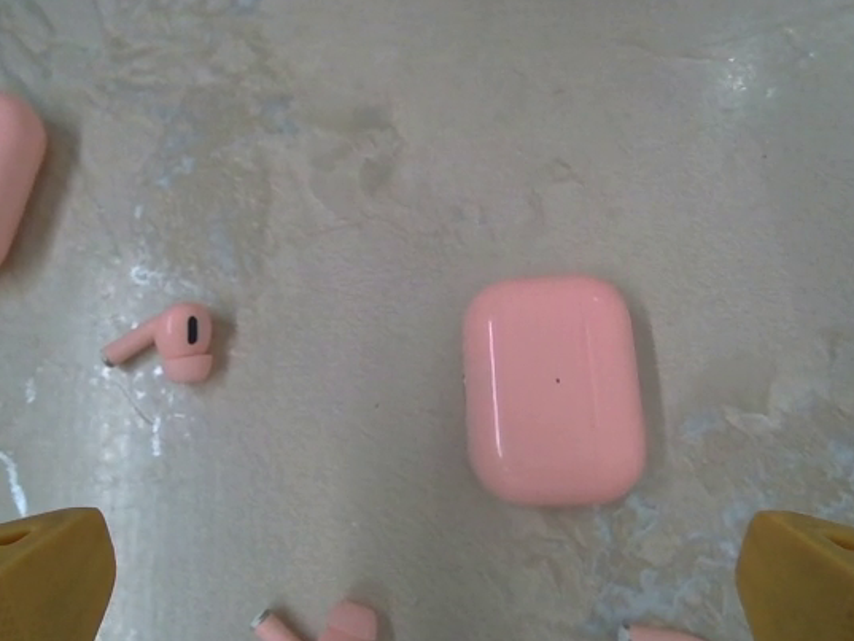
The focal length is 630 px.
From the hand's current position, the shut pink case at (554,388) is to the right.
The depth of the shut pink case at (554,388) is 15.6 cm.
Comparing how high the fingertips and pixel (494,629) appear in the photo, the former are higher.
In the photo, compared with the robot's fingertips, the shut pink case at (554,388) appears higher.
